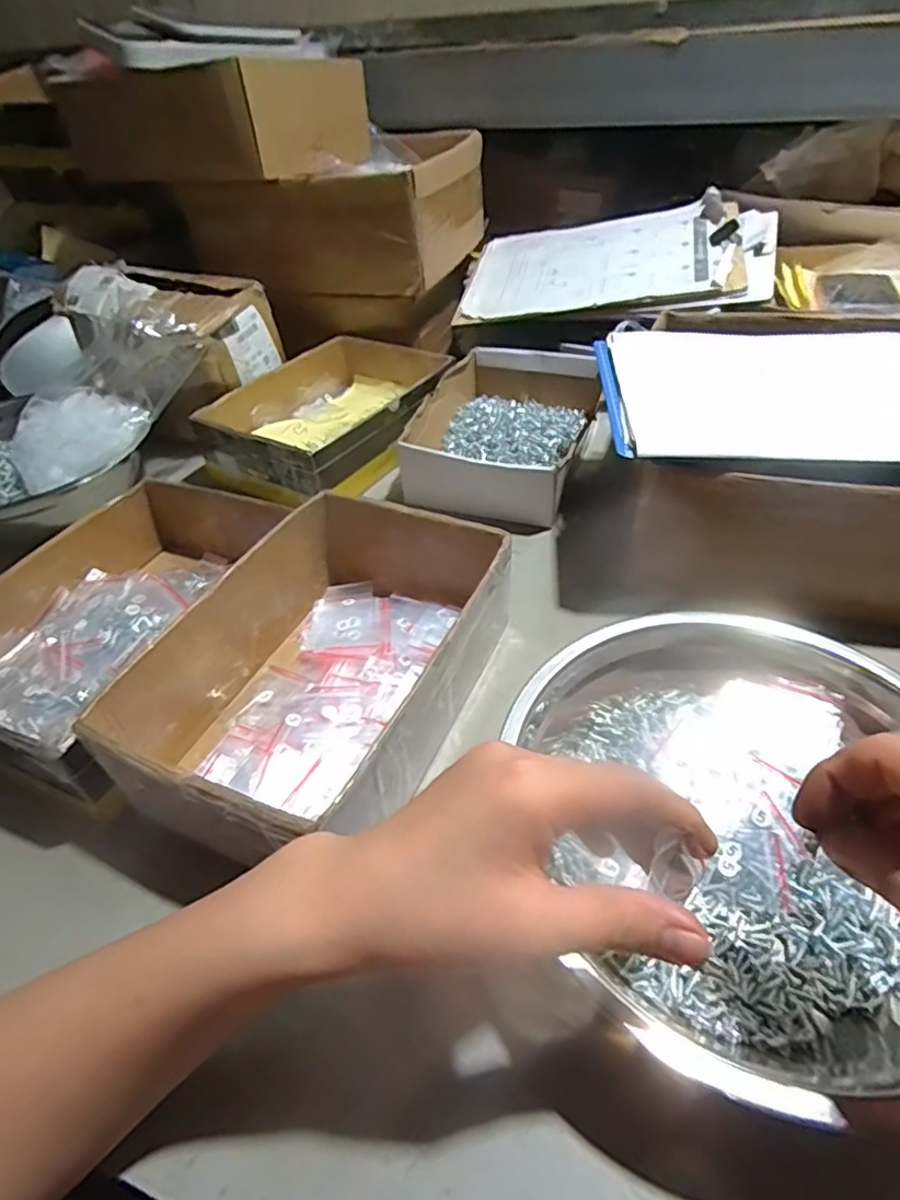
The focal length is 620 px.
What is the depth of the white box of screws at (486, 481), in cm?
65.9
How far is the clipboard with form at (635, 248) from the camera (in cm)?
74.8
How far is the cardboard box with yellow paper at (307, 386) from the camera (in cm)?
69.2
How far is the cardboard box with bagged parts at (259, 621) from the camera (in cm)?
41.3
